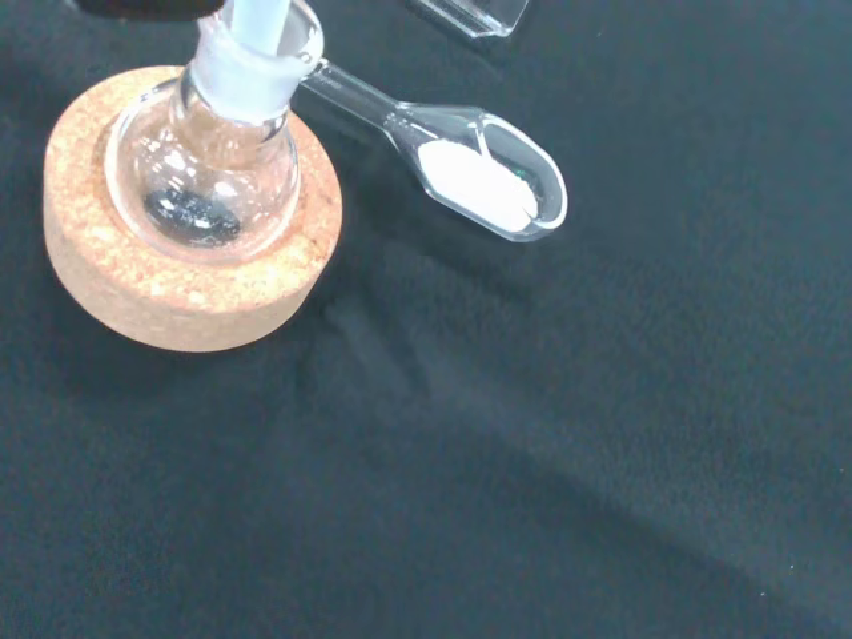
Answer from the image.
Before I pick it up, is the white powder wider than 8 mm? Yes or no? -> yes
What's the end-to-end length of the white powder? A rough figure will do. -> approximately 49 mm
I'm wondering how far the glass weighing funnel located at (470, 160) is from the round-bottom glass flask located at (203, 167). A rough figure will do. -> approximately 113 mm
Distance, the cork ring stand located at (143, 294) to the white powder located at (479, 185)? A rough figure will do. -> approximately 133 mm
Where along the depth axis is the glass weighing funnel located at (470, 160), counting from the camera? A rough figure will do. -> approximately 292 mm
